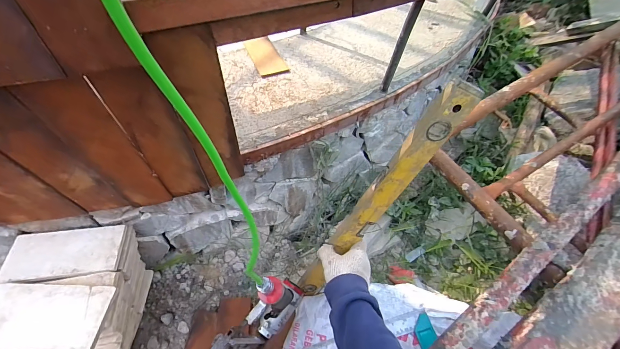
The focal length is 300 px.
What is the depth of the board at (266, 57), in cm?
83.6
